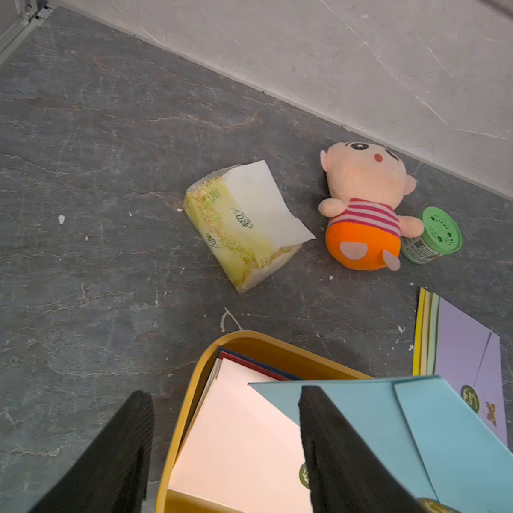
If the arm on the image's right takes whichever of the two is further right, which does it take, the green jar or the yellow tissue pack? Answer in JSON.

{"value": "the green jar"}

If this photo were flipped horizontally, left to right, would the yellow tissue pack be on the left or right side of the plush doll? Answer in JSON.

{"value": "right"}

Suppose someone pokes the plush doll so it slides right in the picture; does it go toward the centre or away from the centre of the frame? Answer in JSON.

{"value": "away from the centre"}

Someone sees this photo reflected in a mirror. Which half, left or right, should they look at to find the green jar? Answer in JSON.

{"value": "left"}

